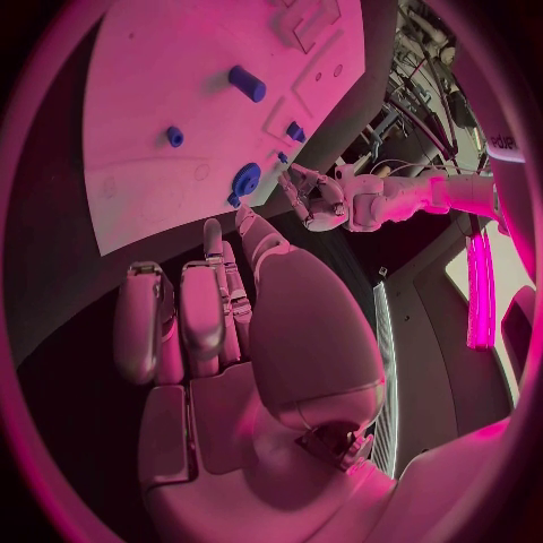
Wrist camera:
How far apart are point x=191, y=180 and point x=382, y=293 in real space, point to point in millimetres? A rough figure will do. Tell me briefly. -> Close to 3119 mm.
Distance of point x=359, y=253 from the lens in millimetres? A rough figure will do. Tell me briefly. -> 2441 mm from the camera.
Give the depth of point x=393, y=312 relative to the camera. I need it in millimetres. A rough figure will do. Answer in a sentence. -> Point x=393, y=312 sits about 1952 mm away.
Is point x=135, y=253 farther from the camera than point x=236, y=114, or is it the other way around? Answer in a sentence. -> It's point x=135, y=253.
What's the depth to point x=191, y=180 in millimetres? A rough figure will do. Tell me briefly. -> Close to 182 mm.
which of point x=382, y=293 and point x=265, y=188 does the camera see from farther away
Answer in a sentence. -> I'd go with point x=382, y=293.
